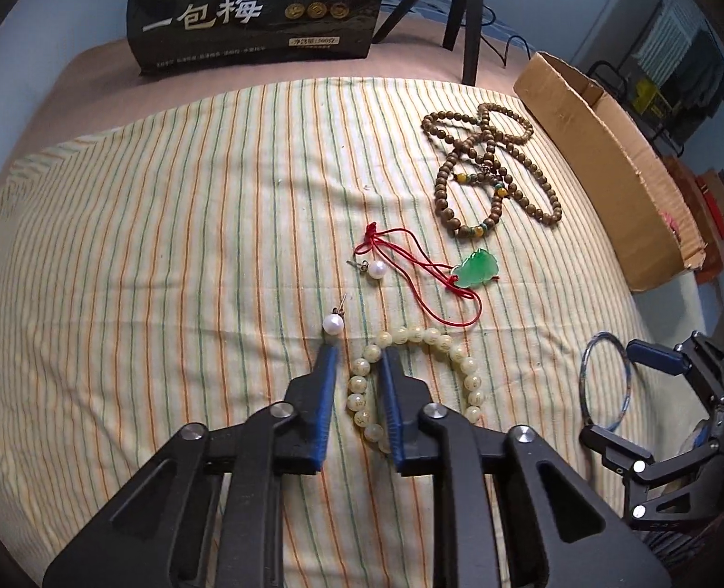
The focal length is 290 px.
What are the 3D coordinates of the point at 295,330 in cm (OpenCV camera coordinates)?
(-2.8, 1.5, 12.0)

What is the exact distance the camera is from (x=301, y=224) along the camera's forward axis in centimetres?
13.7

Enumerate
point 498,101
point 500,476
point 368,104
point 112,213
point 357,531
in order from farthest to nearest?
point 498,101 > point 368,104 > point 112,213 > point 357,531 > point 500,476

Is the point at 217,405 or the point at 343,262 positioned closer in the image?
the point at 217,405

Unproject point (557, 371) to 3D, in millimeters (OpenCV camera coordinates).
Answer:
(110, 45, 134)

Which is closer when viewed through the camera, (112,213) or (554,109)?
(112,213)

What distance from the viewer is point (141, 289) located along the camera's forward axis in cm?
11.1

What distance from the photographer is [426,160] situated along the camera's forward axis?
6.59 inches

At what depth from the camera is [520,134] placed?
207 millimetres

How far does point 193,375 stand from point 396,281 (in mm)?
100

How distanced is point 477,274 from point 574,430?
11.2cm

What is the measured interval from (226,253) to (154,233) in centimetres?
4.5

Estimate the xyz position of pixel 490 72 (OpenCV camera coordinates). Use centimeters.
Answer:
(16.7, -27.9, 26.6)

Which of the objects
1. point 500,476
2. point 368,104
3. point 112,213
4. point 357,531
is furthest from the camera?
point 368,104

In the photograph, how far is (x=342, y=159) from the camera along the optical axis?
156 millimetres

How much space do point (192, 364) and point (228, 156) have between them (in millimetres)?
117

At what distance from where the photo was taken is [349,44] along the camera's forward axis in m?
0.20

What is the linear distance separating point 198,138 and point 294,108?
6.8 centimetres

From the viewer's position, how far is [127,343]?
10.1 centimetres

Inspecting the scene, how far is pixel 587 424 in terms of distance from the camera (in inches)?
4.92

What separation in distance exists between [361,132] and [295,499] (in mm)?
202

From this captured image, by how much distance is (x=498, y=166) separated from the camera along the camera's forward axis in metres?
0.17

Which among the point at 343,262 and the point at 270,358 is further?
the point at 343,262
